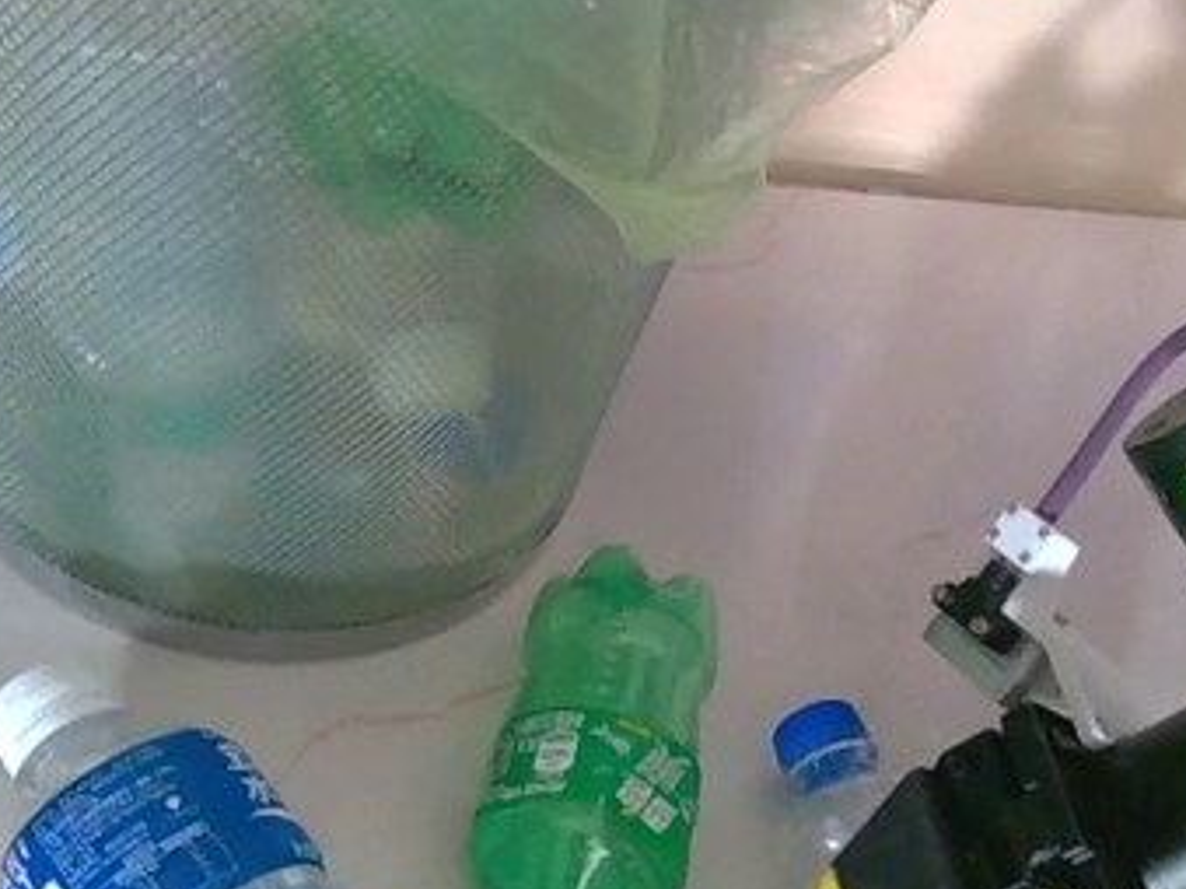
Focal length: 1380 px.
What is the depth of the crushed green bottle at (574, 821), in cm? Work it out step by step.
Actual size ≈ 5.8 cm
Opposite edges: (488, 798), (690, 853)
Apparent size = √((690 − 488)² + (853 − 798)²) = 209 px
Depth = focal length × actual size / apparent size = 1380 × 5.8 / 209 = 38.3 cm
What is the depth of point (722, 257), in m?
0.650
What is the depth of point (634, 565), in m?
0.434
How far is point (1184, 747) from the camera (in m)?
0.341
